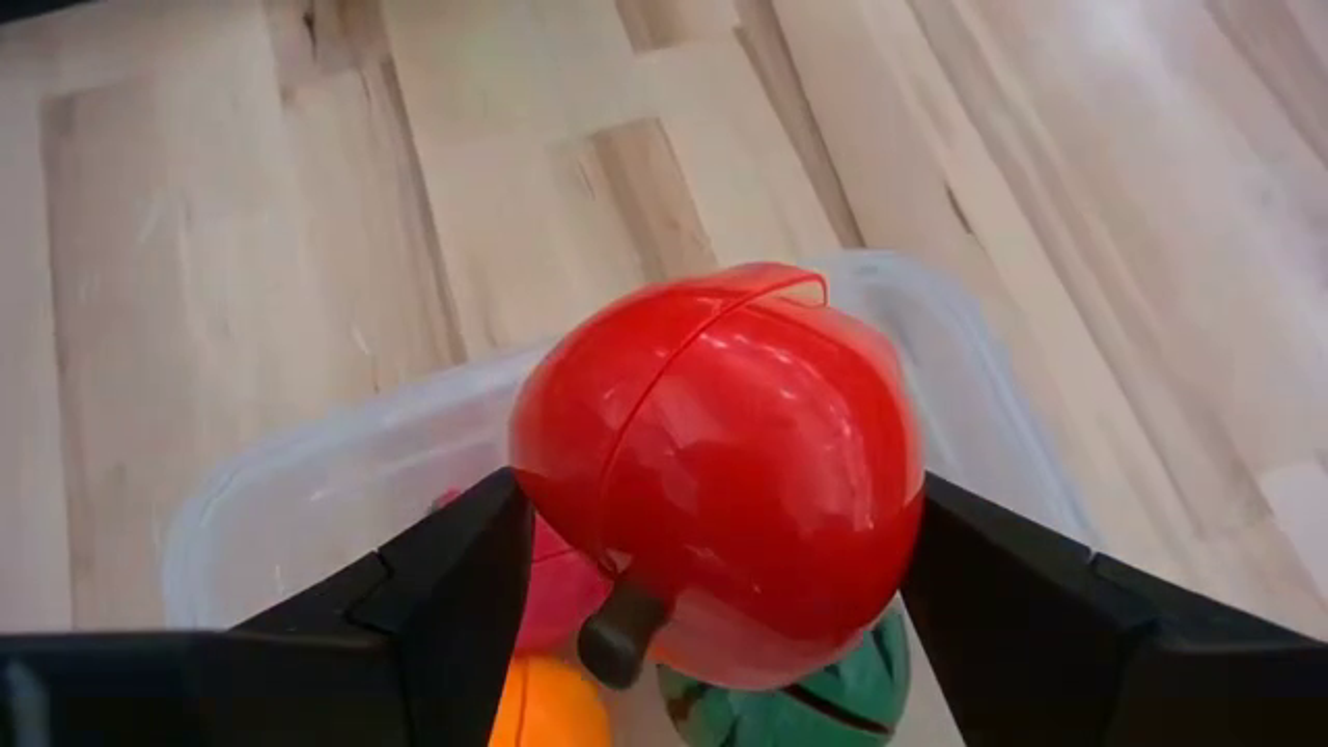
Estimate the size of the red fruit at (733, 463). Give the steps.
True size ≈ 5.2 cm
Endpoints: (637, 292), (839, 652)
Size in pixels = √((839 − 637)² + (652 − 292)²) = 413 px
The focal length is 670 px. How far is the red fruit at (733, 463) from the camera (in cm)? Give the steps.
Distance from the camera = focal length × true size ÷ size in pixels = 670 × 5.2 ÷ 413 = 8.4 cm
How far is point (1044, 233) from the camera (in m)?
0.244
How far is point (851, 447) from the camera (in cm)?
7.8
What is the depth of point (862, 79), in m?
0.265
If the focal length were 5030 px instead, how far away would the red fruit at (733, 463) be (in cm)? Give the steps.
Distance from the camera = focal length × true size ÷ size in pixels = 5030 × 5.2 ÷ 413 = 63.3 cm
